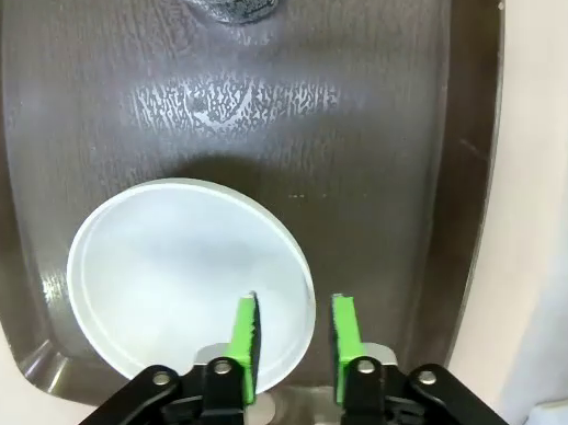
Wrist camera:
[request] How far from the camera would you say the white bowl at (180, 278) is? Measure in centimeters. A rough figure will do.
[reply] 19 centimetres.
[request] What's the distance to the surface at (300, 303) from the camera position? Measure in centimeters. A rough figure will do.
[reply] 17 centimetres.
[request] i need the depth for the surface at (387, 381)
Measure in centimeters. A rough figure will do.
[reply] 10 centimetres.
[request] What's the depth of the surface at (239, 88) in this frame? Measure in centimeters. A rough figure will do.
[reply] 19 centimetres.
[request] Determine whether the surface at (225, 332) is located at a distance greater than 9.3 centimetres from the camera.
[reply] Yep.
